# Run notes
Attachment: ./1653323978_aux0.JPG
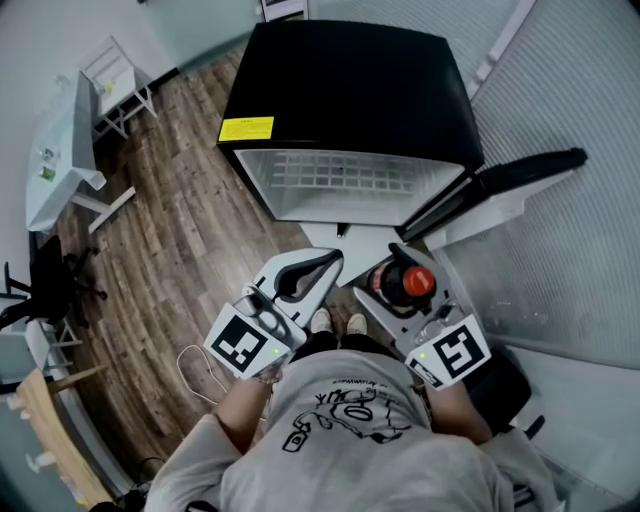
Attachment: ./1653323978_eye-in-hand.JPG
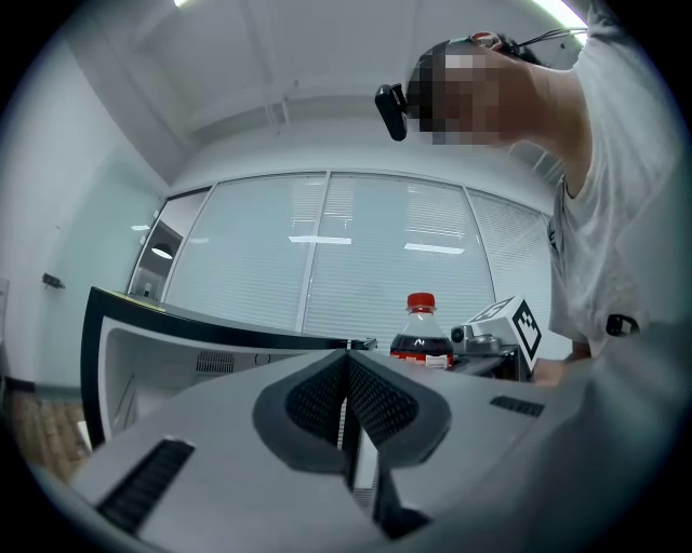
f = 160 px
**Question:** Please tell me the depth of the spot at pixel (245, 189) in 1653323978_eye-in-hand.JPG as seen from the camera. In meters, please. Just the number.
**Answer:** 1.158

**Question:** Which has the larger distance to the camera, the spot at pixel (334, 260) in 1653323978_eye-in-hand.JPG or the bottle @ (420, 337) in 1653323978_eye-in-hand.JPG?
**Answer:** spot at pixel (334, 260) in 1653323978_eye-in-hand.JPG

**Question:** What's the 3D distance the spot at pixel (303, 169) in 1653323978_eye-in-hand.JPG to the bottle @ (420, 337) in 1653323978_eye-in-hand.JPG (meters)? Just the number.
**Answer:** 1.440

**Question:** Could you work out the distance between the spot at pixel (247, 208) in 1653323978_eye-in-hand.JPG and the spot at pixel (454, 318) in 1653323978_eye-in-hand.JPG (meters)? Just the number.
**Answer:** 1.535

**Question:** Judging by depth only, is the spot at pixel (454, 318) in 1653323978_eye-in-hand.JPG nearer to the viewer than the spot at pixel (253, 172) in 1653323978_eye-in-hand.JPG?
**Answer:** Yes.

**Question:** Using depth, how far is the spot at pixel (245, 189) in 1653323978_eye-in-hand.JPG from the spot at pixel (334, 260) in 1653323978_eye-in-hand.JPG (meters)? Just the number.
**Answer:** 1.047

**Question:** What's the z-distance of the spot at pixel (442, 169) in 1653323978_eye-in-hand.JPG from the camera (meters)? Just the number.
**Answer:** 1.183

